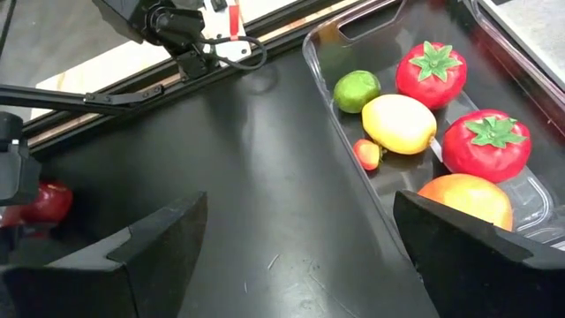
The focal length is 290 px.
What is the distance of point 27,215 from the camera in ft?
1.208

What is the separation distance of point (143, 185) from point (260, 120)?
191 millimetres

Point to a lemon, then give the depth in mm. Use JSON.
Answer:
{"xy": [399, 124], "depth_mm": 284}

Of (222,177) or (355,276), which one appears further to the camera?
(222,177)

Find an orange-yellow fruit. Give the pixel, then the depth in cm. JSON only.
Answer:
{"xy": [466, 199], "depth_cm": 21.9}

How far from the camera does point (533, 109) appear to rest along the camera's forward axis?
12.01 inches

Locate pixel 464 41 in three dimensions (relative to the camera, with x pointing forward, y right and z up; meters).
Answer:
(0.362, 0.235, 0.149)

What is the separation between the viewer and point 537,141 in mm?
293

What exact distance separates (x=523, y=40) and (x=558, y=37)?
1.338 metres

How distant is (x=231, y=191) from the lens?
0.366 m

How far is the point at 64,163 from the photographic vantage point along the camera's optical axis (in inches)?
18.37

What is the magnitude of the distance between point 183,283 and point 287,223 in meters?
0.251

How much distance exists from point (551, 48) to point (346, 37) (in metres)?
1.440

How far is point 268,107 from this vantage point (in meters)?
0.403

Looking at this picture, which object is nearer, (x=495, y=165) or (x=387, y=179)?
(x=495, y=165)

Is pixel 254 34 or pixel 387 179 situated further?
pixel 254 34

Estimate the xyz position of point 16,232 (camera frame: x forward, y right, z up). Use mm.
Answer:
(325, -302, -85)

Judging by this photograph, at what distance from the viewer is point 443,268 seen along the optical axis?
0.081 m

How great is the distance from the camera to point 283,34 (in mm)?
430

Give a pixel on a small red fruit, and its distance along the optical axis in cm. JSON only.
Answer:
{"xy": [368, 154], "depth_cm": 30.2}
